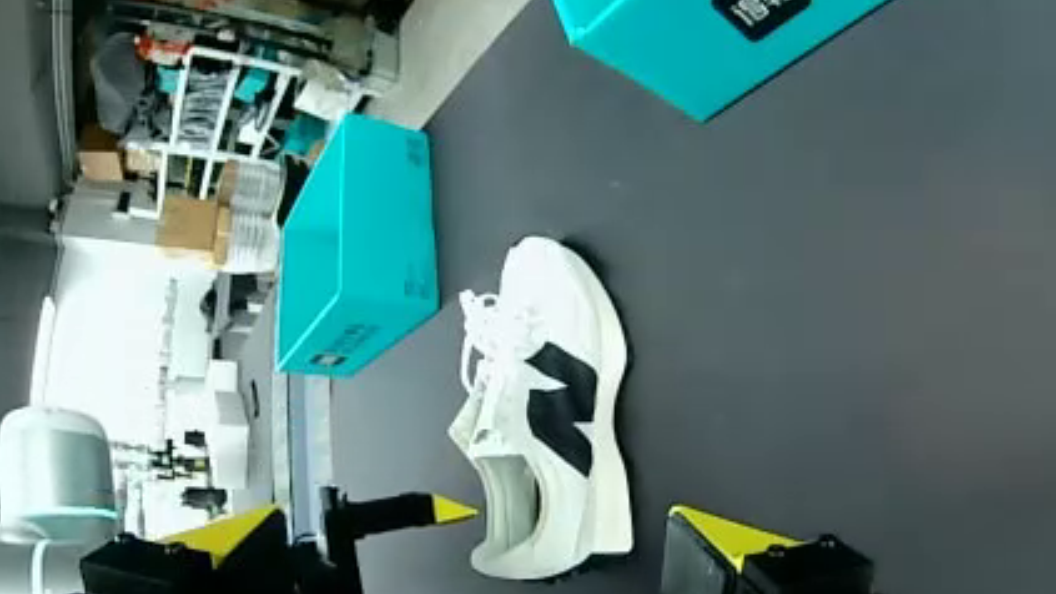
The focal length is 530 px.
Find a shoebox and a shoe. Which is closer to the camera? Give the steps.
Shoebox: pixel (725, 28), depth: about 27.0 cm
Shoe: pixel (540, 447), depth: about 37.3 cm
Depths: 27.0 < 37.3
Answer: shoebox
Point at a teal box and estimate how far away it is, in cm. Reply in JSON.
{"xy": [358, 285], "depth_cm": 62.9}
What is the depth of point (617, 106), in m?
0.445
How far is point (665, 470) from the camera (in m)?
0.367
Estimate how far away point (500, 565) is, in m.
0.358
